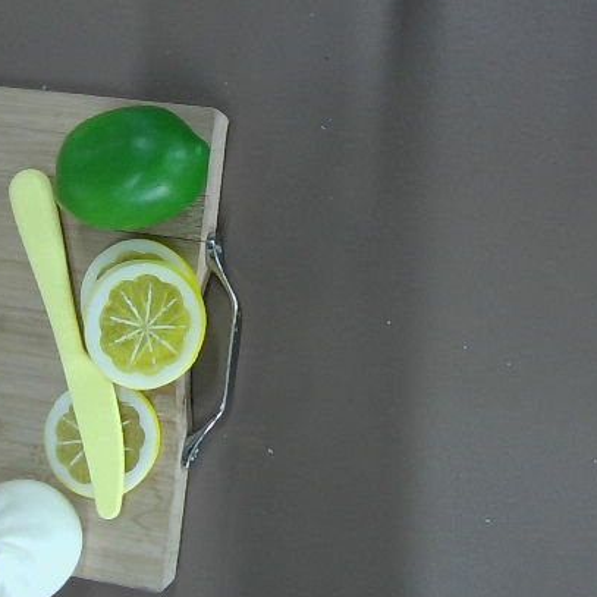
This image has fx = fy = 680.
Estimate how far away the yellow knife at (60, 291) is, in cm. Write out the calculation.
Real size ≈ 17.0 cm
Opposite edges: (26, 169), (121, 505)
Apparent size = √((121 − 26)² + (505 − 169)²) = 349 px
Distance = focal length × real size / apparent size = 680 × 17.0 / 349 = 33.1 cm
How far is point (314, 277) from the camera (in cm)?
33.8
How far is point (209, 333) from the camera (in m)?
0.343
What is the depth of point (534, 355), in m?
0.327
